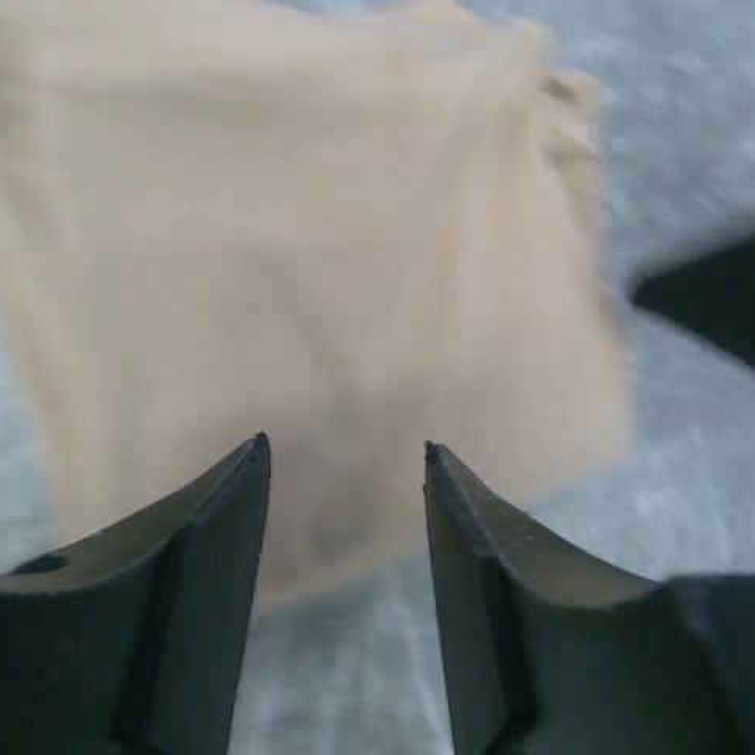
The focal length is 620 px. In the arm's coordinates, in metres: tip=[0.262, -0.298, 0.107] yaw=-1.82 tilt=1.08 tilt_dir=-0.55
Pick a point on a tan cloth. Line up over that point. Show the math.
Tan cloth: at (298, 227)
Spot straight below the gripper: (235, 454)
Error right in the image ≈ 0.017 m
Error up in the image ≈ 0.087 m
Image right, in the arm's axes = (cos(yaw), sin(yaw)) = (cos(-1.82), sin(-1.82)) = (-0.247, -0.969)
Image up, in the arm's axes = (-sin(yaw), cos(yaw)) = (0.969, -0.247)
Move = error right × image right + error up × image up = 0.017 × (-0.247, -0.969) + 0.087 × (0.969, -0.247) = (0.080, -0.038) m
Target = tip + move = (0.262, -0.298) + (0.080, -0.038) = (0.342, -0.336) m
Distance to move = √(0.080² + (-0.038)²) = 0.089 m
Lined up already (within 0.02 m)? 0.089 ≥ 0.02, so no
